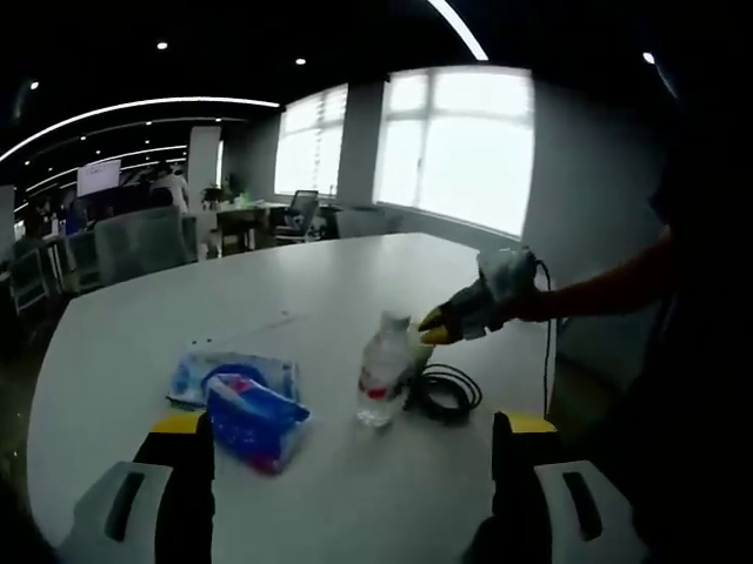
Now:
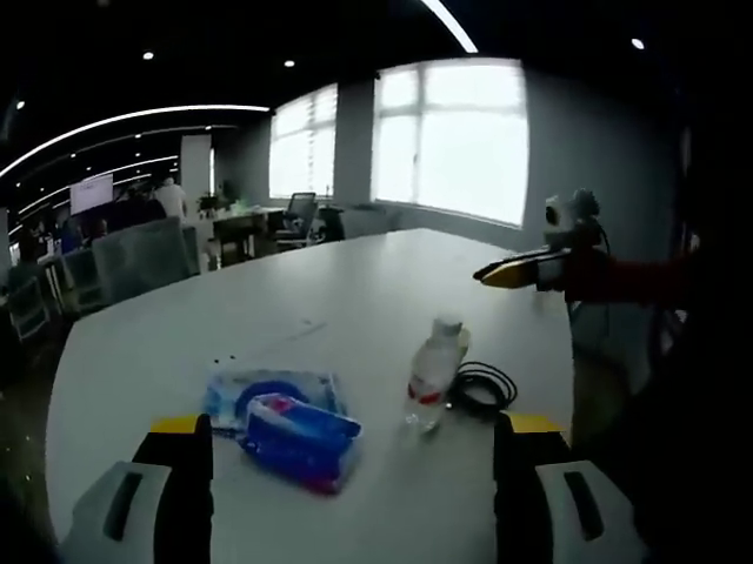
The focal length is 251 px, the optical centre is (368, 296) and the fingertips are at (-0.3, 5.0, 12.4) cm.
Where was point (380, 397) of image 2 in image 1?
[337, 389]
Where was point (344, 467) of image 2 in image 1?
[286, 447]
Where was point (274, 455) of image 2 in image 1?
[226, 431]
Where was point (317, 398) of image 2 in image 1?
[275, 383]
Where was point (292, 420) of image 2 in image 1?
[245, 399]
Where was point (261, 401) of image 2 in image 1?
[222, 379]
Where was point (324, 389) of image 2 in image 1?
[283, 375]
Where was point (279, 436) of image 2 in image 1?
[231, 412]
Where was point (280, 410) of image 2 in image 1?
[239, 391]
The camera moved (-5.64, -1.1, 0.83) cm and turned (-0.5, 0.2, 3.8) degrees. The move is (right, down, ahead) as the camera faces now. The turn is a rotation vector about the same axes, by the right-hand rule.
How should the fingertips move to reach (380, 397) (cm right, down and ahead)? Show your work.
Match in image 1: (337, 389)
Lens distortion: small
Without the rotation = (337, 389) rotated by (0.5, -0.2, -3.8) degrees = (342, 388)
Shift in x = 342 - 380 = -38 px
Pixels from centre = 342 - 368 = -26 px
Depth = (focal length * move right - pixels from centre * move ahead) / shift = (251 * (-5.64) - (-26) * 0.83) / (-38) = (-1415.64 - (-21.58)) / (-38) = -1394.06 / (-38) = 36.7 cm
Right of the camera: about 1.8 cm
Down from the camera: about 15.9 cm
From the fingertips = (right, down, depth) - fingertips = (1.8, 15.9, 36.7) - (-0.3, 5.0, 12.4) = (2.1, 10.9, 24.3) cm
If I closed now, would that point be between the fingertips? no
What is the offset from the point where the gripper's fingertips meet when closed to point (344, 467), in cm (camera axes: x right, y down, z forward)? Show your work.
Match in image 1: (286, 447)
Lens distortion: too large to triangulate
Depth by eye: about 24.5 cm
Right of the camera: about -2.9 cm
Down from the camera: about 20.2 cm
From the fingertips = (right, down, depth) - fingertips = (-2.9, 20.2, 24.5) - (-0.3, 5.0, 12.4) = (-2.6, 15.2, 12.1) cm
If I closed now, would that point be between the fingertips? no
